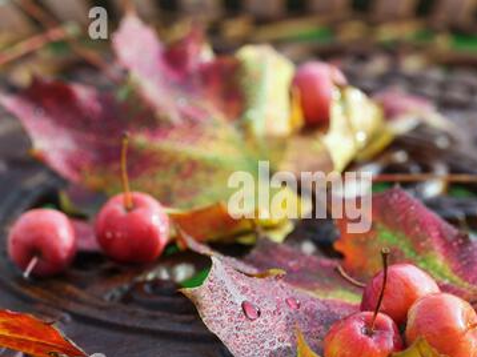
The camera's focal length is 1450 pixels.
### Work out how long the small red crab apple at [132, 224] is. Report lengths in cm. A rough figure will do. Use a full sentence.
From one end to the other, the small red crab apple at [132, 224] is roughly 4 centimeters.

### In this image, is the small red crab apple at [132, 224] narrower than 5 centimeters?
Yes.

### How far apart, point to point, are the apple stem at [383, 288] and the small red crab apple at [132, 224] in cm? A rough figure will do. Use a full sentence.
The distance separating the apple stem at [383, 288] and the small red crab apple at [132, 224] is roughly 10 centimeters.

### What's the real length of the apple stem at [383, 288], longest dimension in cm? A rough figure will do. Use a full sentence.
The span of the apple stem at [383, 288] along its longest direction is 2 centimeters.

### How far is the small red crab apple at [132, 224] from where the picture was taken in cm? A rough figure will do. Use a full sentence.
The z-distance from the camera to the small red crab apple at [132, 224] is 44 centimeters.

